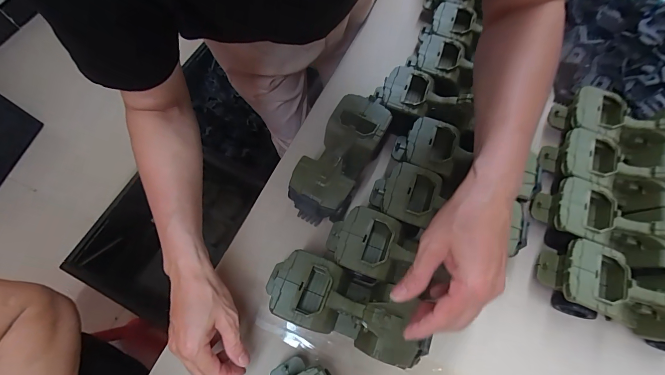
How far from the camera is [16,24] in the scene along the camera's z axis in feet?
4.874

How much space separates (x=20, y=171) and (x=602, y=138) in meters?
1.722

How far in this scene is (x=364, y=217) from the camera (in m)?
0.404

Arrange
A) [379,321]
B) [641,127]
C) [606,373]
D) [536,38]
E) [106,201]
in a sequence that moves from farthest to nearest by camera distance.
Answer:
1. [106,201]
2. [641,127]
3. [606,373]
4. [379,321]
5. [536,38]

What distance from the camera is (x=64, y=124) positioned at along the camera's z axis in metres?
1.366

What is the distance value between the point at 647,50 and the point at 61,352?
871 mm

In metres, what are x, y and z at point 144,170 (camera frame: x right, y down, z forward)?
(-0.213, -0.019, 0.372)

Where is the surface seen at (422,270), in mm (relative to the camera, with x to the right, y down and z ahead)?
(73, 67, 266)

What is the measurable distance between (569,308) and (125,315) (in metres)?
1.214

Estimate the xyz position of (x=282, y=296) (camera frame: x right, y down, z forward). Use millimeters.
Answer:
(-56, 122, 369)

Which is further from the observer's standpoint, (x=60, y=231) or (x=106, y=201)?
(x=106, y=201)

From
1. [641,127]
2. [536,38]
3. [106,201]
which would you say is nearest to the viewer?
[536,38]

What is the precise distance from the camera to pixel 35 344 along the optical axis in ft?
1.070

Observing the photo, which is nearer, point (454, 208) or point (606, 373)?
point (454, 208)

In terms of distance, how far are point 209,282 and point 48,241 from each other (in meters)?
1.294

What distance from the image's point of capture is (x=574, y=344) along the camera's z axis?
0.417 metres

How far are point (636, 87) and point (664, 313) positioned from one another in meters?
0.352

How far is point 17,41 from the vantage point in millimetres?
1479

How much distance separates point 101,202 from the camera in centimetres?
139.5

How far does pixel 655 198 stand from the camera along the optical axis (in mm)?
421

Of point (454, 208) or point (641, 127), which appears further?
point (641, 127)

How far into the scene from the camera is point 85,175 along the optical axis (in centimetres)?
137.9

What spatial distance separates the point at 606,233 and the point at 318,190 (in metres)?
0.353
